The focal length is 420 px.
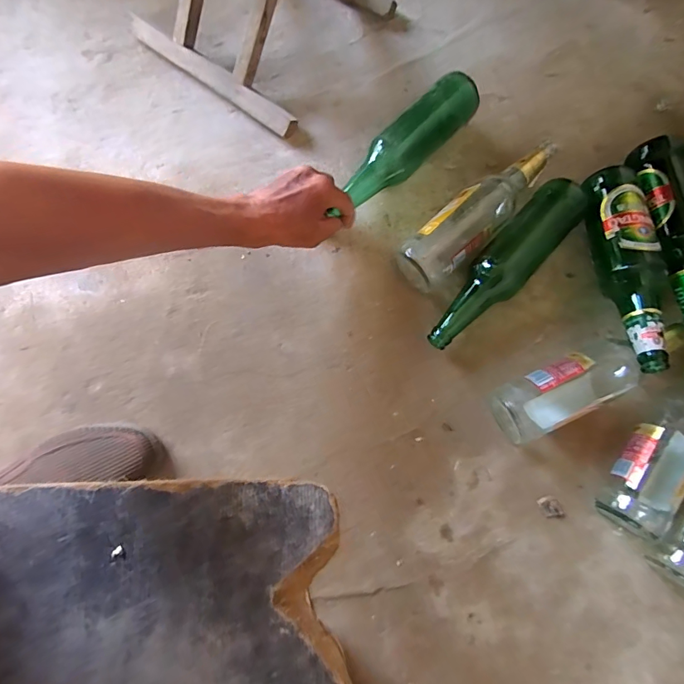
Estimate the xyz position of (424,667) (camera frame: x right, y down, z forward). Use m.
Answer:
(0.096, 0.379, 0.483)

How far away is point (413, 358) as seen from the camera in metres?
0.543

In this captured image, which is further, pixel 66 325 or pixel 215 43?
pixel 215 43

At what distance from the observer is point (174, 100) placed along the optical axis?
0.625m

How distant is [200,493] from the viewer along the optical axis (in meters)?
0.296

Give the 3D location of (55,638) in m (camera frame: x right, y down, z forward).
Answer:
(-0.191, 0.197, 0.277)

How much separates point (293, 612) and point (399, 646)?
0.278 meters

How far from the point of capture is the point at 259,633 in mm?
281

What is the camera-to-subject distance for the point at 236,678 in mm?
278

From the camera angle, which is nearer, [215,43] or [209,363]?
[209,363]

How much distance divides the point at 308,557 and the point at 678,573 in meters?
0.428

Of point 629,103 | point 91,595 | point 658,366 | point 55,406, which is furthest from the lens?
point 629,103

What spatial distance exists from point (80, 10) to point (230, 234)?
23.86 inches

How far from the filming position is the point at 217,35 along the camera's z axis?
65.6 centimetres

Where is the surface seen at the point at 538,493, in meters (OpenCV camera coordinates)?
(0.244, 0.188, 0.515)

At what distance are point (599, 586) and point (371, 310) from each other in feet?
1.427

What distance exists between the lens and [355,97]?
631 mm

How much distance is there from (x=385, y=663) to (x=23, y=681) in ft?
1.211

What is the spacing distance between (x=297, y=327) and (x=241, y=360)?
84mm

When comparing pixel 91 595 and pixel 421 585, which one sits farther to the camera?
pixel 421 585

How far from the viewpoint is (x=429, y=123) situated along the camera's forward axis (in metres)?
0.559

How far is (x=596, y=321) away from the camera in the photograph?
22.01 inches

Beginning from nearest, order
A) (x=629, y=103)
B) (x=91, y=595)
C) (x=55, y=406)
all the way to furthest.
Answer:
(x=91, y=595)
(x=55, y=406)
(x=629, y=103)
